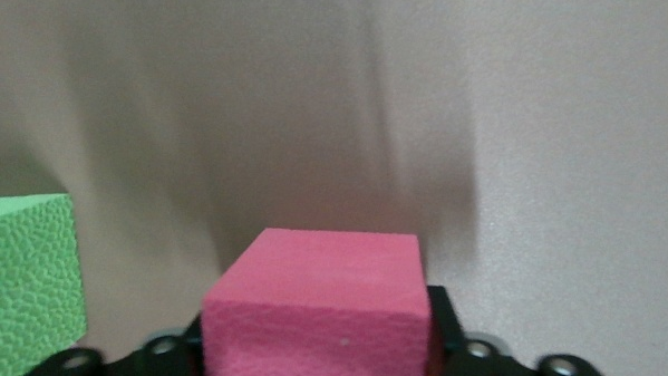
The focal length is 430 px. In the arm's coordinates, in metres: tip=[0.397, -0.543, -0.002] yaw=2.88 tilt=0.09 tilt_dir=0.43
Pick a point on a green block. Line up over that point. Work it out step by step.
Green block: pixel (34, 283)
Going straight down, the gripper lands at: (333, 317)
Gap right in the picture: about -0.107 m
Gap up in the picture: about 0.019 m
Picture right, in the arm's axes = (cos(yaw), sin(yaw)) = (cos(2.88), sin(2.88)) = (-0.966, 0.259)
Picture up, in the arm's axes = (-sin(yaw), cos(yaw)) = (-0.259, -0.966)
Move = gap right * picture right + gap up * picture up = -0.107 * (-0.966, 0.259) + 0.019 * (-0.259, -0.966) = (0.098, -0.046) m
New position = tip + move = (0.397, -0.543) + (0.098, -0.046) = (0.495, -0.589) m
Length of the move = sqrt(0.098^2 + (-0.046)^2) = 0.108 m
Already lined up (within 0.02 m)? 0.108 >= 0.02, so no
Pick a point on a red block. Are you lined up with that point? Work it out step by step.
Red block: pixel (317, 328)
Going straight down, the gripper lands at: (333, 317)
Gap right in the picture: about 0.003 m
Gap up in the picture: about 0.024 m (measured parallel to the ground, though from here the point appears below the landing spot)
Picture right, in the arm's axes = (cos(yaw), sin(yaw)) = (cos(2.88), sin(2.88)) = (-0.966, 0.259)
Picture up, in the arm's axes = (-sin(yaw), cos(yaw)) = (-0.259, -0.966)
Move = gap right * picture right + gap up * picture up = 0.003 * (-0.966, 0.259) + 0.024 * (-0.259, -0.966) = (-0.009, -0.022) m
New position = tip + move = (0.397, -0.543) + (-0.009, -0.022) = (0.388, -0.565) m
Length of the move = sqrt((-0.009)^2 + (-0.022)^2) = 0.024 m
Lined up (within 0.02 m)? 0.024 >= 0.02, so no
